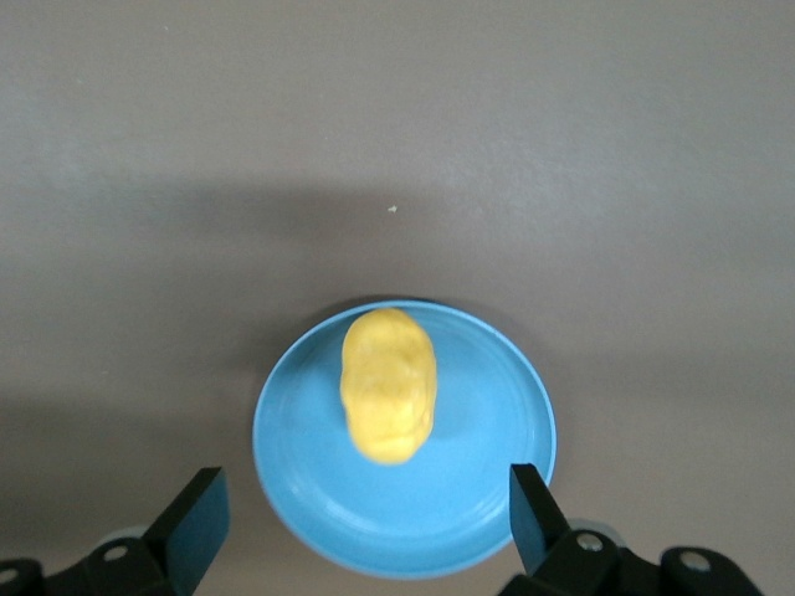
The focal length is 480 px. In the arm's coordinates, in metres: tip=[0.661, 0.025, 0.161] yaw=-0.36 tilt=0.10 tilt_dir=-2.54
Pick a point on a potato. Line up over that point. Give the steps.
Potato: at (389, 386)
Where the gripper would land: (389, 371)
Offset right in the image ≈ 0.000 m
Offset up in the image ≈ -0.009 m
Image right, in the arm's axes = (cos(yaw), sin(yaw)) = (cos(-0.36), sin(-0.36)) = (0.936, -0.352)
Image up, in the arm's axes = (-sin(yaw), cos(yaw)) = (0.352, 0.936)
Move = offset right * image right + offset up * image up = 0.000 * (0.936, -0.352) + (-0.009) * (0.352, 0.936) = (-0.003, -0.008) m
New position = tip + move = (0.661, 0.025) + (-0.003, -0.008) = (0.658, 0.017) m
Length of the move = sqrt((-0.003)^2 + (-0.008)^2) = 0.009 m
Already lined up (within 0.02 m)? 0.009 < 0.02, so yes
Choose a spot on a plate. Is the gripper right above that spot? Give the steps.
Plate: at (497, 497)
Where the gripper would land: (389, 371)
Offset right in the image ≈ 0.070 m
Offset up in the image ≈ -0.108 m
Image right, in the arm's axes = (cos(yaw), sin(yaw)) = (cos(-0.36), sin(-0.36)) = (0.936, -0.352)
Image up, in the arm's axes = (-sin(yaw), cos(yaw)) = (0.352, 0.936)
Move = offset right * image right + offset up * image up = 0.070 * (0.936, -0.352) + (-0.108) * (0.352, 0.936) = (0.028, -0.126) m
New position = tip + move = (0.661, 0.025) + (0.028, -0.126) = (0.689, -0.101) m
Length of the move = sqrt(0.028^2 + (-0.126)^2) = 0.129 m
Lined up (within 0.02 m)? 0.129 >= 0.02, so no
